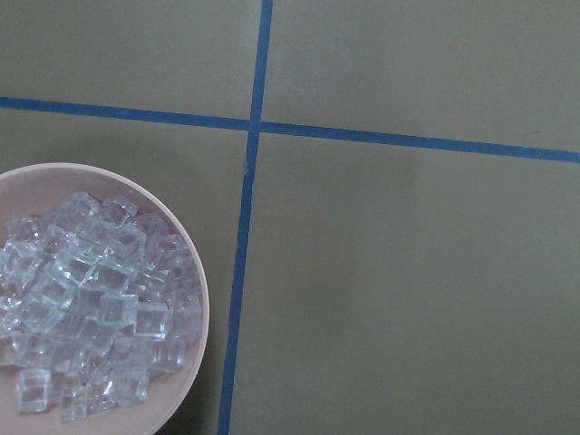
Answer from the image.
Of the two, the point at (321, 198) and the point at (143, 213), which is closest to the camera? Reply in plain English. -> The point at (143, 213) sits closer.
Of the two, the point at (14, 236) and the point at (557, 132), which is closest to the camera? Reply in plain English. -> The point at (14, 236) sits closer.
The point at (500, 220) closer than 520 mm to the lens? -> Yes.
